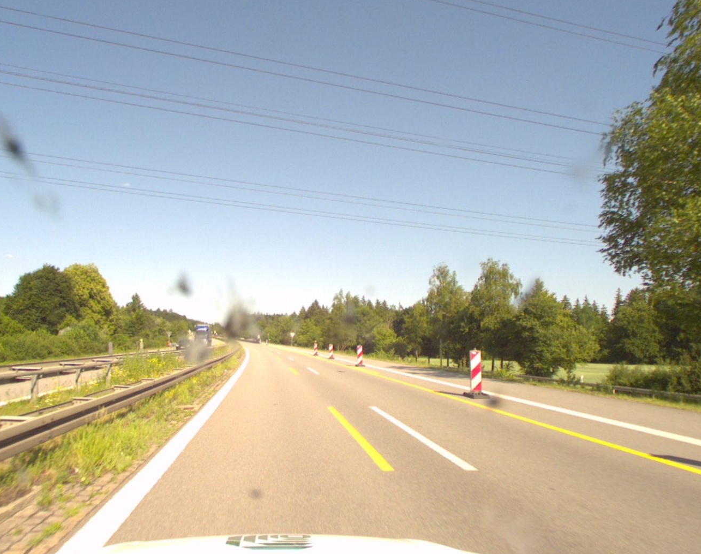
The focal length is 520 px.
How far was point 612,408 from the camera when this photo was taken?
11868 mm

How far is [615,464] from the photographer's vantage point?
6.54 metres

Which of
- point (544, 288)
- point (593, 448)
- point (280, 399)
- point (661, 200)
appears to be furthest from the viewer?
point (544, 288)

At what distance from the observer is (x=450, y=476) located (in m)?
5.86

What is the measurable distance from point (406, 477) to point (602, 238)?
1437cm

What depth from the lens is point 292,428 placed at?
892 centimetres

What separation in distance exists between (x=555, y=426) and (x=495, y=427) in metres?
0.98

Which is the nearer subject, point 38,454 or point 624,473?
point 38,454

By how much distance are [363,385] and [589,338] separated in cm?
4777

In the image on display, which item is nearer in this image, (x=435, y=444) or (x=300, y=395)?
(x=435, y=444)

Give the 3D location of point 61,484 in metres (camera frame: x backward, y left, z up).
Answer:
(-4.70, 2.96, -2.08)

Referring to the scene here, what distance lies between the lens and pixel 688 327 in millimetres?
18697

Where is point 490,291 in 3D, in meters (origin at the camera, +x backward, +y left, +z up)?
(-71.87, -17.25, -2.18)

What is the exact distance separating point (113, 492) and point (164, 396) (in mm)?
6246

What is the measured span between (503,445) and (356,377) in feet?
45.6

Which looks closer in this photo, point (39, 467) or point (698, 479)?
point (39, 467)

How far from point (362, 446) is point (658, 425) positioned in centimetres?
529

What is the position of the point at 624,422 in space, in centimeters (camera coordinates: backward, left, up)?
(-984, -466, -257)

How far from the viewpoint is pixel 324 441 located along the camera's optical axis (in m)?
7.73

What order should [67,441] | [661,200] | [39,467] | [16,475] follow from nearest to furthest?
[16,475], [39,467], [67,441], [661,200]

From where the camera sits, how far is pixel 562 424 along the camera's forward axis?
9.55m

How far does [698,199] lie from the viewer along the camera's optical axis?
14.7 meters

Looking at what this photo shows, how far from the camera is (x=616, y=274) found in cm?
1855
